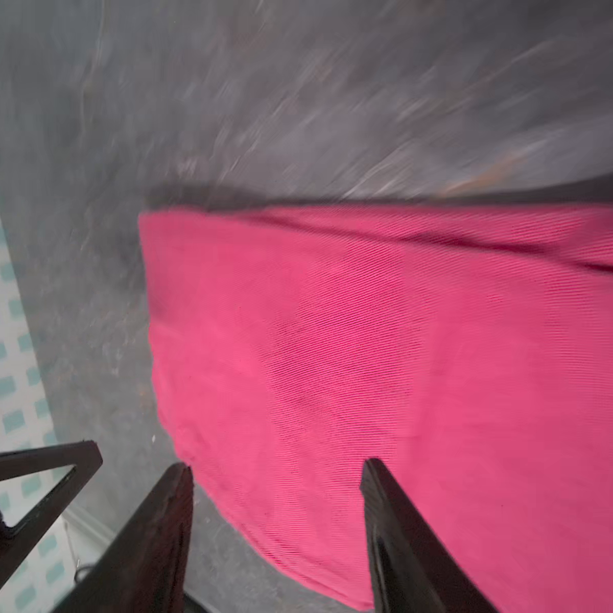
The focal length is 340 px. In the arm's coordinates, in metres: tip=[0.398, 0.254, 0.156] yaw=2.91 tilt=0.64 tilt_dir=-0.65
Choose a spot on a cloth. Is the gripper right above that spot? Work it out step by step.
Cloth: at (455, 371)
Spot straight below the gripper: (400, 355)
Gap right in the image ~ 0.029 m
Gap up in the image ~ -0.004 m
Image right, in the arm's axes = (cos(yaw), sin(yaw)) = (cos(2.91), sin(2.91)) = (-0.973, 0.230)
Image up, in the arm's axes = (-sin(yaw), cos(yaw)) = (-0.230, -0.973)
Move = gap right * image right + gap up * image up = 0.029 * (-0.973, 0.230) + (-0.004) * (-0.230, -0.973) = (-0.027, 0.011) m
Target = tip + move = (0.398, 0.254) + (-0.027, 0.011) = (0.371, 0.265) m
Length of the move = sqrt((-0.027)**2 + 0.011**2) = 0.029 m
Lined up (within 0.02 m)? 0.029 >= 0.02, so no
